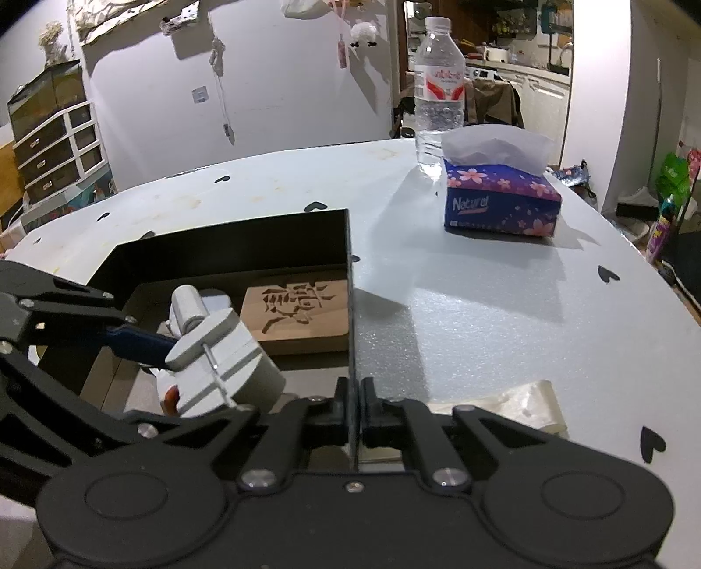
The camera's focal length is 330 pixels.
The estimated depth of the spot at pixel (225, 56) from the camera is 775 mm.
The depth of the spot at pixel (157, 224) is 381 mm.
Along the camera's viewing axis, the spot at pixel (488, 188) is 264 mm out.
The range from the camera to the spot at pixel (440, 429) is 76 mm.
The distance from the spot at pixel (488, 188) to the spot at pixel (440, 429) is 252 mm.
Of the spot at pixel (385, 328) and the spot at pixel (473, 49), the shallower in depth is the spot at pixel (385, 328).
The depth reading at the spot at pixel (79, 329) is 114 mm.
